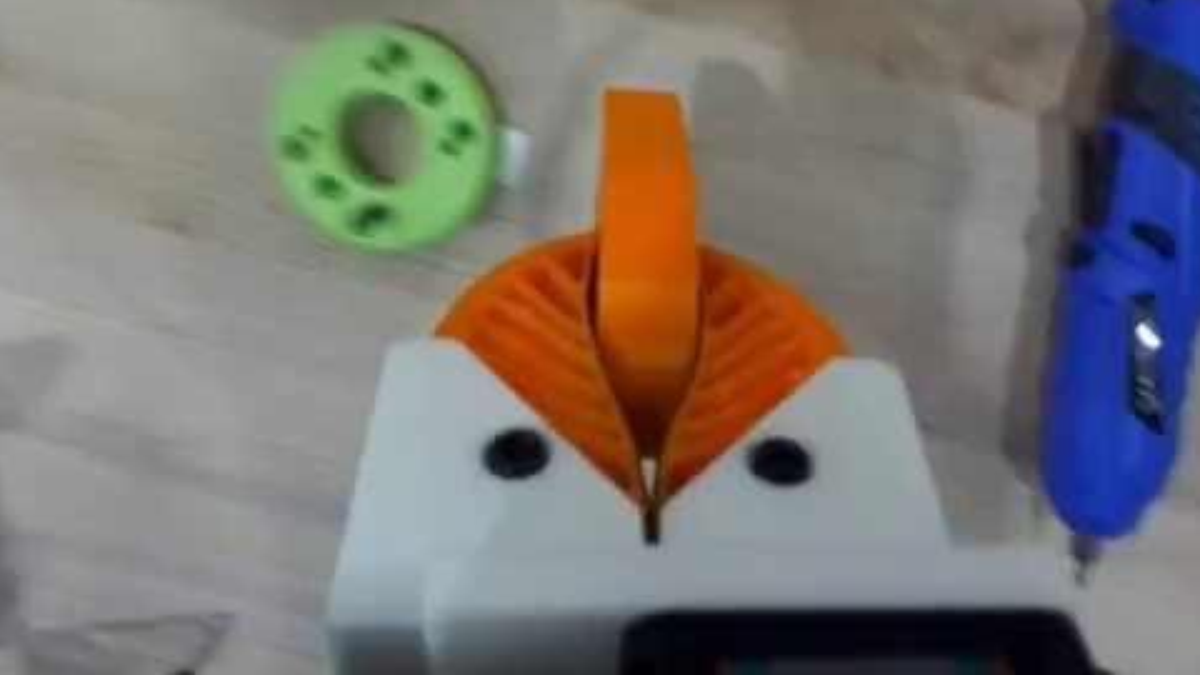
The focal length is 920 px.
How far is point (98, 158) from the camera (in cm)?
38.9
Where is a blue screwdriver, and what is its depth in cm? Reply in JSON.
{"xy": [1141, 296], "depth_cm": 32.8}
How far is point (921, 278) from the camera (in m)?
0.374
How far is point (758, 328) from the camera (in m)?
0.169
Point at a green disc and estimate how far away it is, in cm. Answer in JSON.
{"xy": [373, 61], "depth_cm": 35.5}
